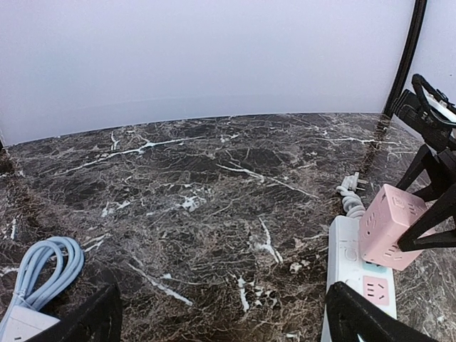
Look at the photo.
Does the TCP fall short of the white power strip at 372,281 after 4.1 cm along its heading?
yes
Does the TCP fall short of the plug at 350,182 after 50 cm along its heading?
no
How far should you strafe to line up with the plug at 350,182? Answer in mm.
204 right
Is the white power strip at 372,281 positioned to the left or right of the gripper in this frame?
right
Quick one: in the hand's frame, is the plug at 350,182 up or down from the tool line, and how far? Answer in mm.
73 down
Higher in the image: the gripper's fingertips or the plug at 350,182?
the plug at 350,182
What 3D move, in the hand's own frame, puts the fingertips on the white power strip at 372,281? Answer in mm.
159 right; 106 down; 84 forward
